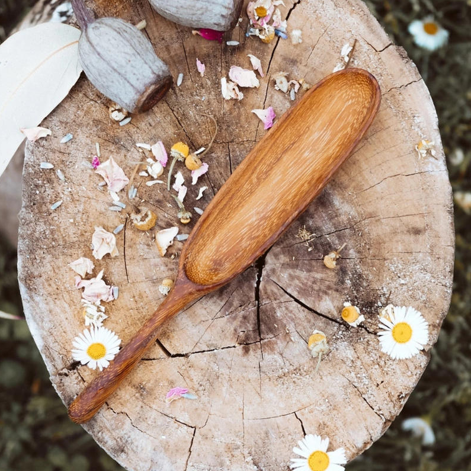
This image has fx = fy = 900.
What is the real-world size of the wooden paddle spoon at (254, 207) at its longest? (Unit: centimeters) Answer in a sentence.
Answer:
Physically, the wooden paddle spoon at (254, 207) is about 22.8 cm in length.
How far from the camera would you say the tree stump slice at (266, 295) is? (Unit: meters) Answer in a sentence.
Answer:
The range from the camera to the tree stump slice at (266, 295) is 0.469 m.
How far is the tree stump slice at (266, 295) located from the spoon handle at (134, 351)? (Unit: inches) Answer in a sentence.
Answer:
The real-world distance between the tree stump slice at (266, 295) and the spoon handle at (134, 351) is approximately 3.0 in.
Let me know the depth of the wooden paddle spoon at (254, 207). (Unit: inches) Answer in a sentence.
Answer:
The distance from the camera to the wooden paddle spoon at (254, 207) is 17.8 in.
